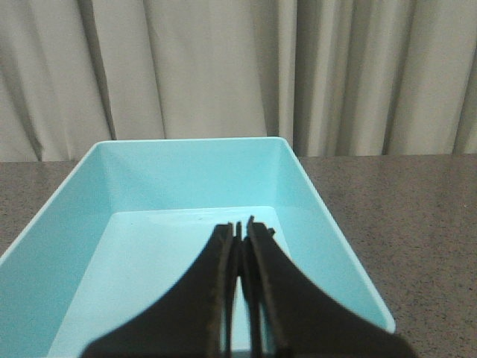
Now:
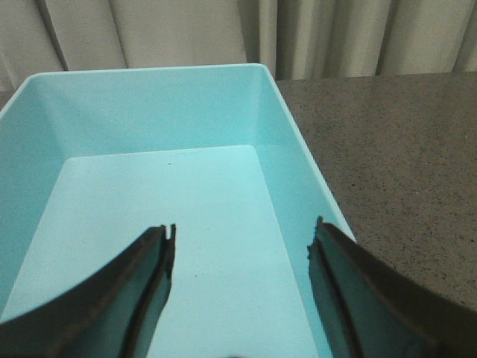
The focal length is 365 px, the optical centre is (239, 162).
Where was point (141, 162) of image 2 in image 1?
[176, 217]
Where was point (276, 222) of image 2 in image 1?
hidden
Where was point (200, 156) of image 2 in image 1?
[227, 214]
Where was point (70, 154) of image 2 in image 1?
[117, 208]
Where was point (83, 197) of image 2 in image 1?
[127, 243]
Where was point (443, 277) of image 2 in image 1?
[444, 317]
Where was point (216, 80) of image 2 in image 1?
[243, 149]
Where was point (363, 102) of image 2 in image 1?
[371, 175]
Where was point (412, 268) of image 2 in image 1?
[415, 309]
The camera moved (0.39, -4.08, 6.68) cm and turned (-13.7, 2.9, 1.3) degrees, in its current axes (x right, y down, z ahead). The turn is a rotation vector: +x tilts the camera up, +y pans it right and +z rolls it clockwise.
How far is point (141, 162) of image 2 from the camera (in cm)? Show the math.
Match in image 1: (176, 217)
Lens distortion: small
Without the rotation = (176, 217) rotated by (13.7, -2.9, -1.3) degrees = (158, 131)
Parallax in y = 131 − 162 = -31 px
Pixels from centre = 131 − 162 = -31 px
Depth = (focal length × move down − pixels from centre × move ahead) / parallax = (365 × (-4.08) − (-31) × 6.68) / (-31) = (-1489.2 − (-207.08)) / (-31) = -1282.12 / (-31) = 41.4 cm
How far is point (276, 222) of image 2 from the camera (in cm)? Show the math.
Match in image 1: hidden, so can't triangulate
Estimated depth ≈ 34.3 cm
